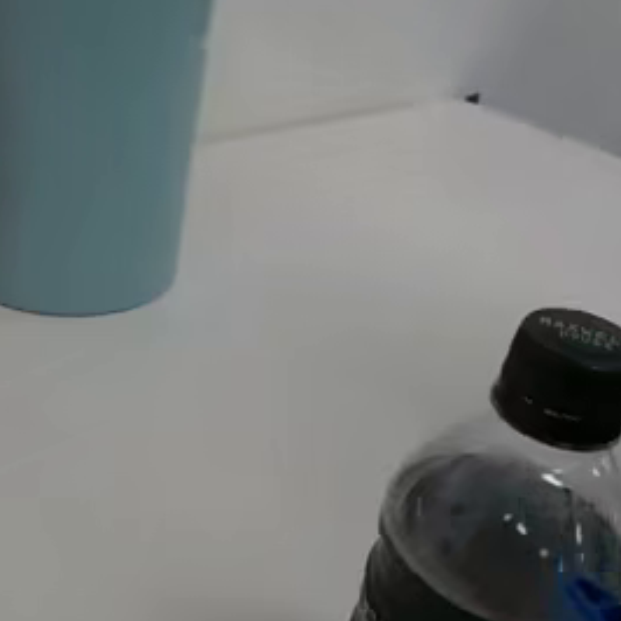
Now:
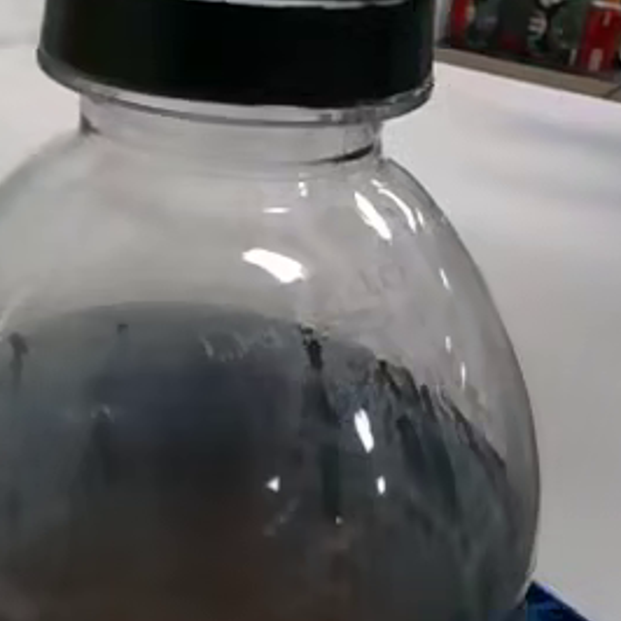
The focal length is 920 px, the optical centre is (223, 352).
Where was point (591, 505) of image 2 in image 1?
out of view
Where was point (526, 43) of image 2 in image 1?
out of view
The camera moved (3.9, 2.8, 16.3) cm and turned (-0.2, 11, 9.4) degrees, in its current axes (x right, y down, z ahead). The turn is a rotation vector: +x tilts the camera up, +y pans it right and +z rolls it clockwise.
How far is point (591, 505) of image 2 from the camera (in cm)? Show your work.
Match in image 1: out of view, so can't triangulate
Depth by eye: about 29.4 cm
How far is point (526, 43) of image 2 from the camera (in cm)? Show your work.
Match in image 1: out of view, so can't triangulate
Depth by eye: about 160.2 cm
